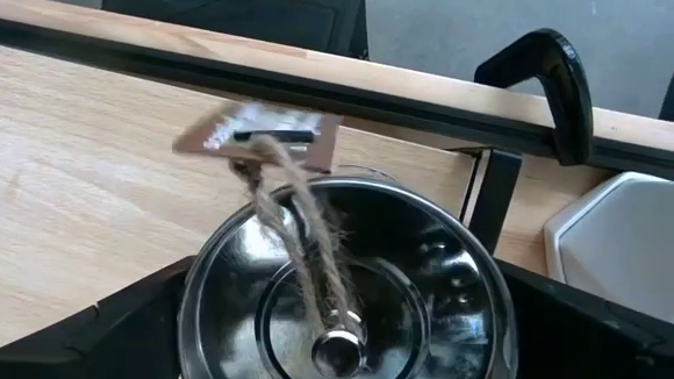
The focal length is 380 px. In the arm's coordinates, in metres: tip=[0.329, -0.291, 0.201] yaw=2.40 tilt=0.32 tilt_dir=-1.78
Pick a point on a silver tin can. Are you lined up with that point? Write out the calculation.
Silver tin can: at (344, 309)
Spot straight below the gripper: (346, 269)
Offset right in the picture ≈ 0.001 m
Offset up in the picture ≈ -0.003 m
Picture right, in the arm's axes = (cos(yaw), sin(yaw)) = (cos(2.40), sin(2.40)) = (-0.737, 0.675)
Picture up, in the arm's axes = (-sin(yaw), cos(yaw)) = (-0.675, -0.737)
Move = offset right × picture right + offset up × picture up = 0.001 × (-0.737, 0.675) + (-0.003) × (-0.675, -0.737) = (0.001, 0.003) m
Goal = tip + move = (0.329, -0.291) + (0.001, 0.003) = (0.330, -0.288) m
Distance to move = √(0.001² + 0.003²) = 0.003 m
Lined up (within 0.02 m)? 0.003 < 0.02, so yes
